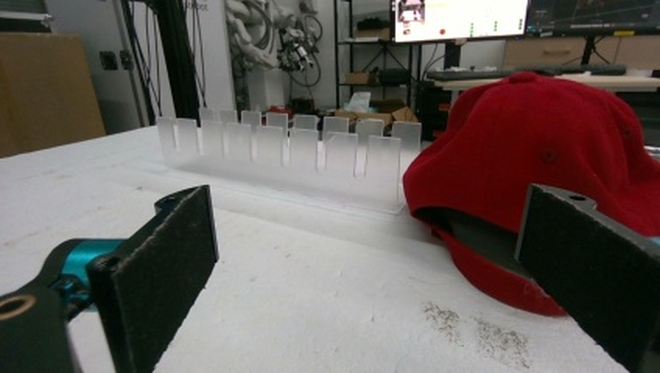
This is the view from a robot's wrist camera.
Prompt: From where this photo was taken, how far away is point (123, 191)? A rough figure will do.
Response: 36 centimeters

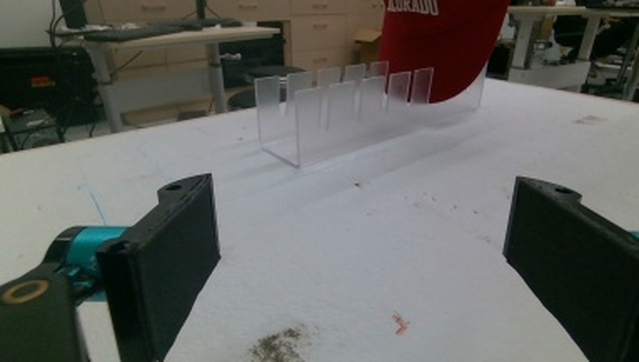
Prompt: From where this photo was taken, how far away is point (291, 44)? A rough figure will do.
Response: 290 centimeters

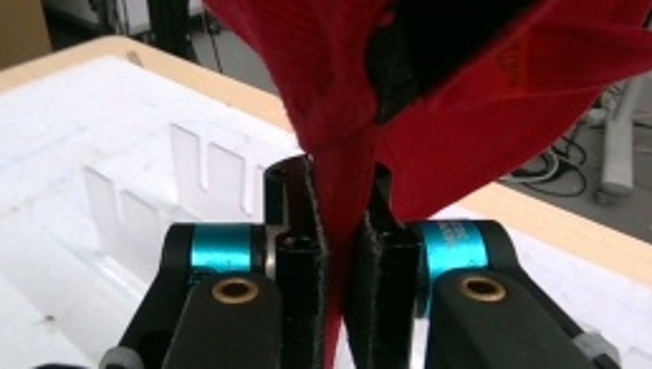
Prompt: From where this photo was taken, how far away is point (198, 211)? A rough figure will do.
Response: 36 centimeters

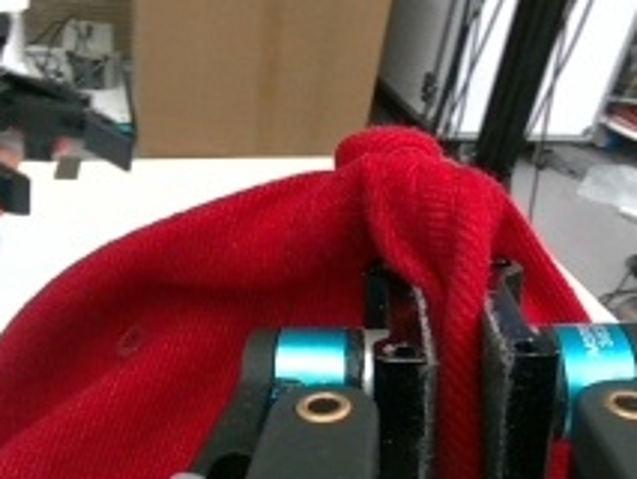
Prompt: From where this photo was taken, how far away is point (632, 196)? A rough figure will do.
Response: 241 centimeters

